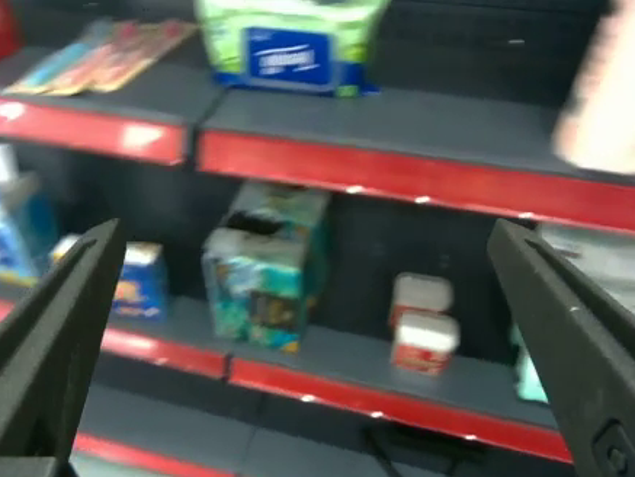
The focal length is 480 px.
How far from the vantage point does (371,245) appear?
2.824 ft

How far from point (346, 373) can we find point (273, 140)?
1.351 feet

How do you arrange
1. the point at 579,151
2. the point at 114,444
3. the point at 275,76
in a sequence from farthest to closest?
the point at 114,444, the point at 275,76, the point at 579,151

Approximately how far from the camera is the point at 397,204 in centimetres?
80.7

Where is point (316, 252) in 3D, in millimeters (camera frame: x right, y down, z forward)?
(-3, 22, 726)

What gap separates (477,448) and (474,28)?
0.830 m

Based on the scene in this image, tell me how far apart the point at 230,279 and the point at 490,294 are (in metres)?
0.473

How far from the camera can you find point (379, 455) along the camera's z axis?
99.8 cm

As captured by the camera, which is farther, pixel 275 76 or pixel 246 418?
pixel 246 418

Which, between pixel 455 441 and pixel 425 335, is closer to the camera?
pixel 425 335

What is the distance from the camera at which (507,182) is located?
44.3 centimetres

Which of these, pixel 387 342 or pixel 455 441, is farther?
pixel 455 441

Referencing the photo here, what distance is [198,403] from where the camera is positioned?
105.2 centimetres

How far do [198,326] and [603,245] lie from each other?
0.651m

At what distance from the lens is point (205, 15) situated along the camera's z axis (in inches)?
19.40

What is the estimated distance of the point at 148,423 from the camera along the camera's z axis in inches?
39.62

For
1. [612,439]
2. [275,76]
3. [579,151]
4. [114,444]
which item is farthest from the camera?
[114,444]

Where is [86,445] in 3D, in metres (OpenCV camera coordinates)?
(-0.503, 0.452, 0.975)

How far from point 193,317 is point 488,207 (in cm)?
52.3

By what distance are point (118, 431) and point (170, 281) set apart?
409 mm

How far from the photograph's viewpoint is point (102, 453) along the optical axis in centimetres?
97.4

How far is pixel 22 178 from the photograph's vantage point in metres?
0.727

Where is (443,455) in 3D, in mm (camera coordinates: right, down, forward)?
(266, 461, 1015)
